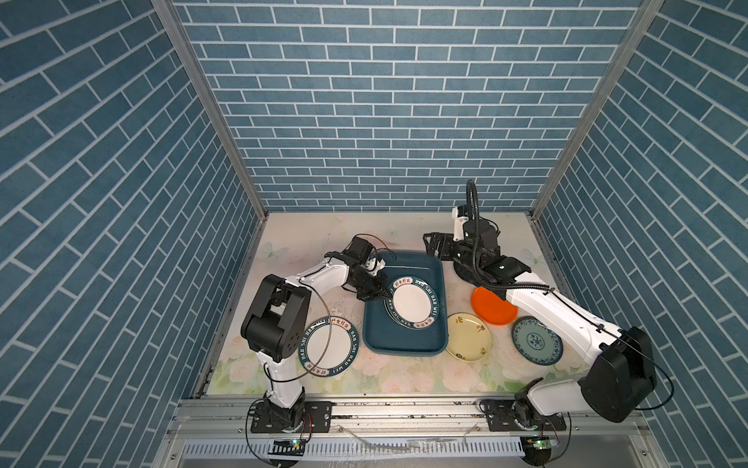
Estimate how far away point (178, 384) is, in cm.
77.1
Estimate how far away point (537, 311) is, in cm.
52.9
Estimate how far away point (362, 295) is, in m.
0.849
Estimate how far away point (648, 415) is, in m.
0.732
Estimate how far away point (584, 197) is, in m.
0.973
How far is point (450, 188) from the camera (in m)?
1.185
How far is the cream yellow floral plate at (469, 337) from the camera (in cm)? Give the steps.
Edge pixels: (469, 312), (469, 362)
Real span ≈ 15.5 cm
Apparent span = 362 − 312 = 50 px
Focal length ≈ 290 px
Depth = focal length × real span / apparent span = 290 × 15.5 / 50 = 89.9 cm
